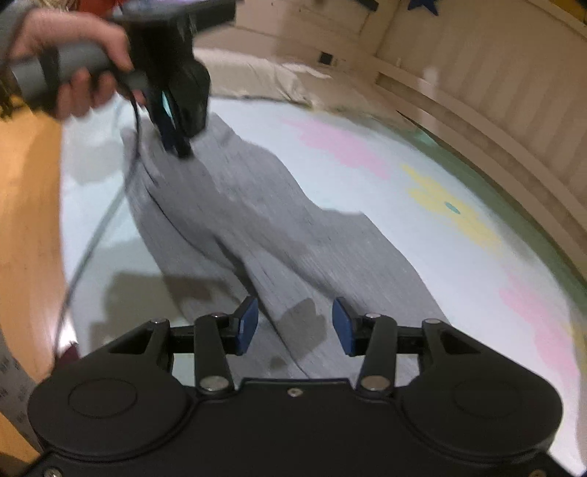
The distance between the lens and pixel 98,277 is 7.2 in.
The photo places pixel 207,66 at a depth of 22.0 in.
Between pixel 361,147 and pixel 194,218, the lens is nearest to pixel 194,218.
